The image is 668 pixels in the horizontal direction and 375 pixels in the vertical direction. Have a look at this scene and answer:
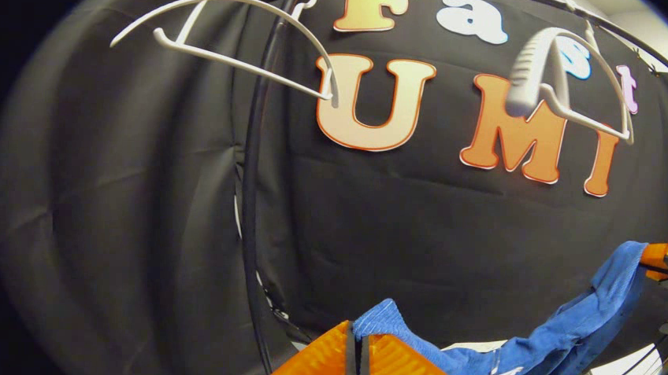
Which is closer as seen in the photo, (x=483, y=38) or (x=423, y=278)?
(x=483, y=38)

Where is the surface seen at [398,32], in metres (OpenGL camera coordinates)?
(0.164, 0.503, -0.569)

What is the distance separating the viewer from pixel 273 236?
2.891 ft

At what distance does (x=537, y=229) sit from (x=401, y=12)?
879 millimetres

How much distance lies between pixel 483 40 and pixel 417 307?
1.015 metres

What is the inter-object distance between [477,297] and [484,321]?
0.502 feet

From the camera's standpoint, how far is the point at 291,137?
0.776 m

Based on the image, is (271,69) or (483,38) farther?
(483,38)

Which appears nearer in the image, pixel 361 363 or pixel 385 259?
pixel 361 363

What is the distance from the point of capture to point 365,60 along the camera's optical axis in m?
0.610

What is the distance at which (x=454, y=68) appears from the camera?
55.0 cm

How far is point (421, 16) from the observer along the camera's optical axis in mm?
543

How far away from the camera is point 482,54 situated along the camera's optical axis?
517 mm

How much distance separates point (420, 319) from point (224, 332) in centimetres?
69.3

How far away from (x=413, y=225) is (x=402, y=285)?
0.255 meters

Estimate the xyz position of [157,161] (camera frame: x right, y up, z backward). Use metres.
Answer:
(-0.381, 0.068, -0.444)

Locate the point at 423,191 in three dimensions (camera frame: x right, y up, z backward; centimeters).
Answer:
(25.0, -1.1, -67.4)

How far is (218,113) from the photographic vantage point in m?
0.613

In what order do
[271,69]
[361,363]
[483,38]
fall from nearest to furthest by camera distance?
[361,363]
[271,69]
[483,38]

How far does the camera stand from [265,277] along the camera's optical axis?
89.6cm

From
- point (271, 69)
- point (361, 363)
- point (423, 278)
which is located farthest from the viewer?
point (423, 278)

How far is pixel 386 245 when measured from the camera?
75.1cm

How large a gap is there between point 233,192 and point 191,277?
303 mm
